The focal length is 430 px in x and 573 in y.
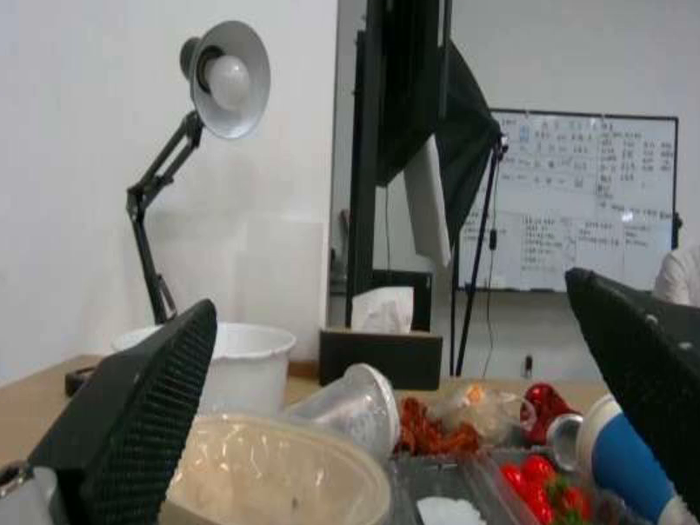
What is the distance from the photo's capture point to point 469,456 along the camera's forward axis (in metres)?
0.45

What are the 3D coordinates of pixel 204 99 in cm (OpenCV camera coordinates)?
(-20.3, -17.1, 59.1)

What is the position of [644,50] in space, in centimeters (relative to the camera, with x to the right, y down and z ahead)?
(188.3, -101.4, 265.2)

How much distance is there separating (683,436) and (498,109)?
282.3 cm

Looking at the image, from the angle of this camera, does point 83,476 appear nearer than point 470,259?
Yes

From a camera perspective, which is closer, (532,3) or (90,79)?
(90,79)

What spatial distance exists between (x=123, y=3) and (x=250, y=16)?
0.25 metres

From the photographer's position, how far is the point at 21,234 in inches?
32.81

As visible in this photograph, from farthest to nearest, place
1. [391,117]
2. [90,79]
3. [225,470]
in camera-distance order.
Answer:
1. [391,117]
2. [90,79]
3. [225,470]

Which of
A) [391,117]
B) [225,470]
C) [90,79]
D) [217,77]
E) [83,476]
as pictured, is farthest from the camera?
[391,117]

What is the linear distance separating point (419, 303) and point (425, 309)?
5.5 cm

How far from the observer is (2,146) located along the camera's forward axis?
827mm

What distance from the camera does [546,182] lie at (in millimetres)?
2643

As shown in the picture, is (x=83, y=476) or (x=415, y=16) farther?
(x=415, y=16)

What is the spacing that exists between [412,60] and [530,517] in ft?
2.43

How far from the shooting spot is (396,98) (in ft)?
3.26

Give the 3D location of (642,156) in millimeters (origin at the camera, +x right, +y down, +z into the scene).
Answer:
(1859, -503, 2645)

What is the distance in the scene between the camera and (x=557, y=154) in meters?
2.64

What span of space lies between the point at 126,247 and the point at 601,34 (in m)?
2.93

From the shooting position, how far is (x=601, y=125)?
264.0 centimetres

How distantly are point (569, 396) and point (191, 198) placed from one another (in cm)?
77.6

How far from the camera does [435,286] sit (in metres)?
2.82

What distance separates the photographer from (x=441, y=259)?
137.9 centimetres
